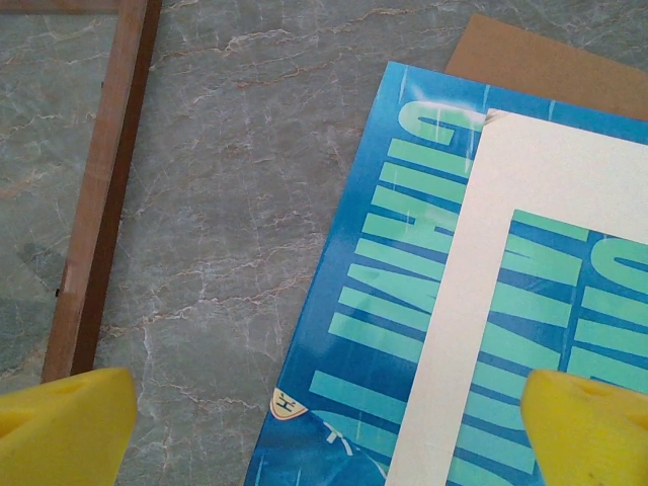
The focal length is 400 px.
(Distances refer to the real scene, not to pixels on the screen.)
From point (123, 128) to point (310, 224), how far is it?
0.397ft

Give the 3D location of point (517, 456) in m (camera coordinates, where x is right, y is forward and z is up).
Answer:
(0.084, 0.174, -0.096)

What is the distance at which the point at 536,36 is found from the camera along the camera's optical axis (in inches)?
8.48

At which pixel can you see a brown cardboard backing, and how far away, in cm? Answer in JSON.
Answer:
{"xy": [547, 65], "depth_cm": 21.1}

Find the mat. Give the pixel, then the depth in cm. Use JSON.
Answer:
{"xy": [527, 172], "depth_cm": 19.9}

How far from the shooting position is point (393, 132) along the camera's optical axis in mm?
211

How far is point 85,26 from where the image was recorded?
0.249 metres

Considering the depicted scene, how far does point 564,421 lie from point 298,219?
15.2cm

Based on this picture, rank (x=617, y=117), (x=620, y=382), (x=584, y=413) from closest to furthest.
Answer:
(x=584, y=413)
(x=620, y=382)
(x=617, y=117)

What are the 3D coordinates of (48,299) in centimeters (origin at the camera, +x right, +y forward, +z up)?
(-15.3, 21.4, -3.2)

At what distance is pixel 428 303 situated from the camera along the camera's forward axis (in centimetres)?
19.1

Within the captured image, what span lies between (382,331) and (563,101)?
152 mm

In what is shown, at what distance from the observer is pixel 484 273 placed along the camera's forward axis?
0.627 feet

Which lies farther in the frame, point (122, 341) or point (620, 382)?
point (122, 341)

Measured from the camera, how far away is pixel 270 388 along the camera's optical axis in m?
0.192

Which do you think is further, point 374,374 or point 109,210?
point 109,210

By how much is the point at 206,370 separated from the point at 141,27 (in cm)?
20.4

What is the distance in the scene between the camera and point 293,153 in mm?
217

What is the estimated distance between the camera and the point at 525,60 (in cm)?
21.3
